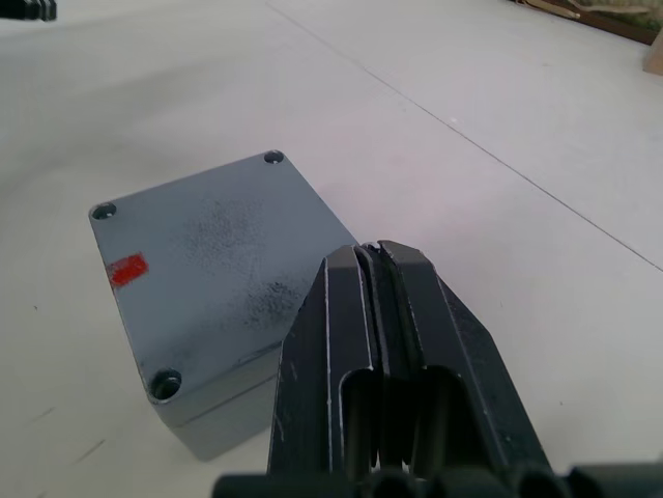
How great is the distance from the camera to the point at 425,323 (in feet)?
0.214

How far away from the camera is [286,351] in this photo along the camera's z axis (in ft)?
0.233

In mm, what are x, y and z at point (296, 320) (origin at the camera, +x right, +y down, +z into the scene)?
(-7, 14, 81)

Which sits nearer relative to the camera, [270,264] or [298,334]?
[298,334]

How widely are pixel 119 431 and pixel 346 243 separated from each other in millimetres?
94

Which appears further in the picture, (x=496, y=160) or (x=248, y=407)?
(x=496, y=160)

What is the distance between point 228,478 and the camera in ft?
0.162

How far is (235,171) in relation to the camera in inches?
5.60

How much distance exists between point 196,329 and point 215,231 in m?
0.033

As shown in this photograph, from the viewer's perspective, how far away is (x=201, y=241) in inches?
4.76

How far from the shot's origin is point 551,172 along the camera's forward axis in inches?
9.45

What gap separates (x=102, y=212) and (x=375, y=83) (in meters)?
0.229

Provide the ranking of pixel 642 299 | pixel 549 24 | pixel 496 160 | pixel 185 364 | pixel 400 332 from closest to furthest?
1. pixel 400 332
2. pixel 185 364
3. pixel 642 299
4. pixel 496 160
5. pixel 549 24

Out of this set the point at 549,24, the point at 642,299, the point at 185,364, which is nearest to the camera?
the point at 185,364

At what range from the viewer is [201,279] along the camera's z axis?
11.2 centimetres

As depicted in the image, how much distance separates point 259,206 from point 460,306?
0.263 ft

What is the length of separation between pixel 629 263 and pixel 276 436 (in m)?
0.206

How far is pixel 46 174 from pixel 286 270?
0.552ft

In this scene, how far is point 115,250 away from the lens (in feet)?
0.382

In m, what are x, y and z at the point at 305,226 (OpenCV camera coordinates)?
(-0.009, -0.006, 0.128)

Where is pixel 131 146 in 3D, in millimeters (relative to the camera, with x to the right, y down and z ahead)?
(-114, -56, 225)

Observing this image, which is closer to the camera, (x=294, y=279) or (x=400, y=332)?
(x=400, y=332)

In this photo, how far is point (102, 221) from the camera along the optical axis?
4.82 inches
